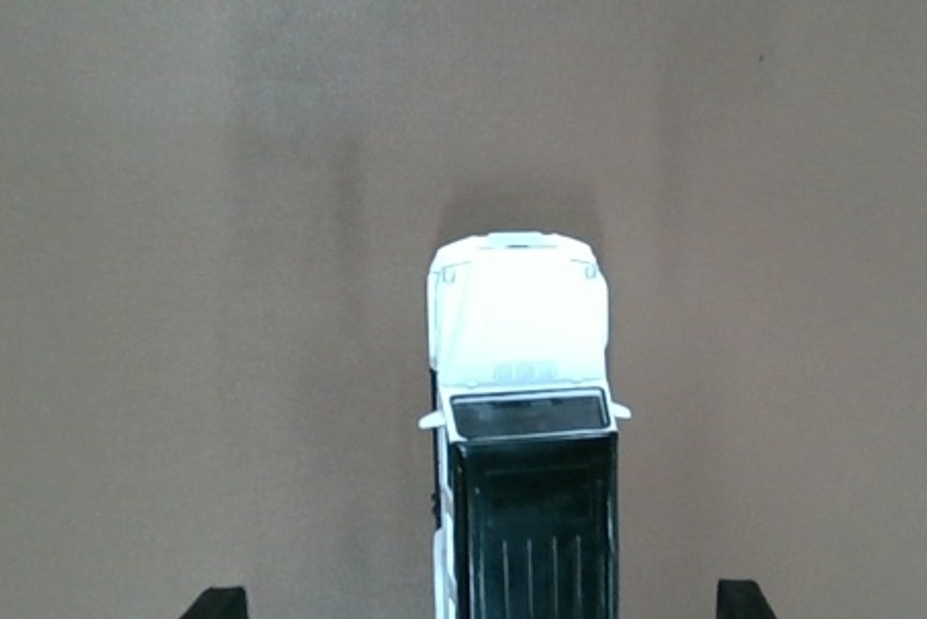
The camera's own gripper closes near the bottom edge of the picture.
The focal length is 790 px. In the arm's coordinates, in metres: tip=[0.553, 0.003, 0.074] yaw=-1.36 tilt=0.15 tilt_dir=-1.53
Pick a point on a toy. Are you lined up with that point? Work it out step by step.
Toy: pixel (519, 489)
Where the gripper would land: (476, 540)
Error right in the picture ≈ 0.011 m
Error up in the picture ≈ 0.012 m
Picture right, in the arm's axes = (cos(yaw), sin(yaw)) = (cos(-1.36), sin(-1.36)) = (0.209, -0.978)
Picture up, in the arm's axes = (-sin(yaw), cos(yaw)) = (0.978, 0.209)
Move = error right × picture right + error up × picture up = 0.011 × (0.209, -0.978) + 0.012 × (0.978, 0.209) = (0.014, -0.008) m
Goal = tip + move = (0.553, 0.003) + (0.014, -0.008) = (0.567, -0.005) m
Distance to move = √(0.014² + (-0.008)²) = 0.016 m
Lined up (within 0.02 m)? 0.016 < 0.02, so yes
